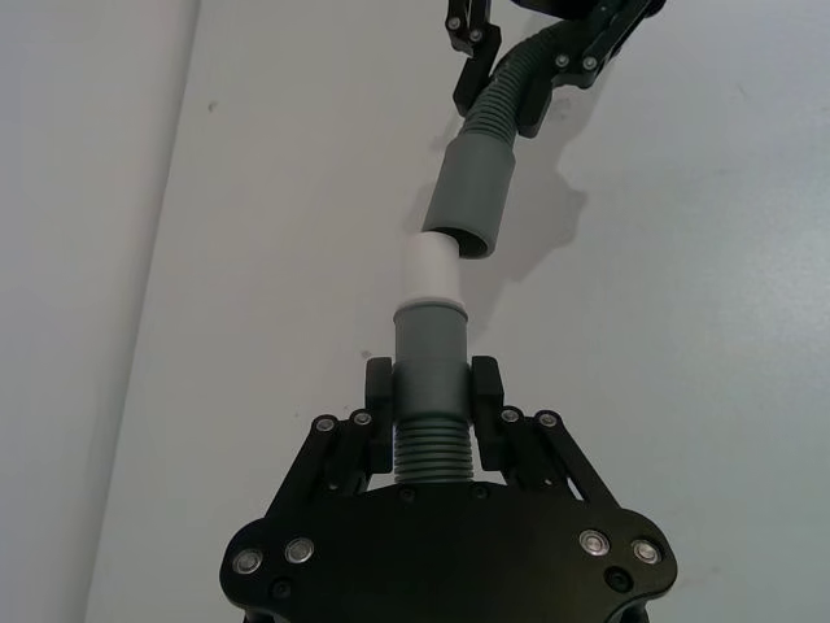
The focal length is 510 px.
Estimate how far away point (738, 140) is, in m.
0.27
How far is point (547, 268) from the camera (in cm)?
25.8
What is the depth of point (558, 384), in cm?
22.4
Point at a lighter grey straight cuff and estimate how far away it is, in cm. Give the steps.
Location: (480, 162)
Edge pixels: (436, 186), (505, 203)
Size in the image = sqrt((505 - 436)^2 + (203 - 186)^2) = 71 px
Physical size ≈ 2.5 cm
Depth = focal length * physical size / size in the image = 510 * 2.5 / 71 = 18.0 cm
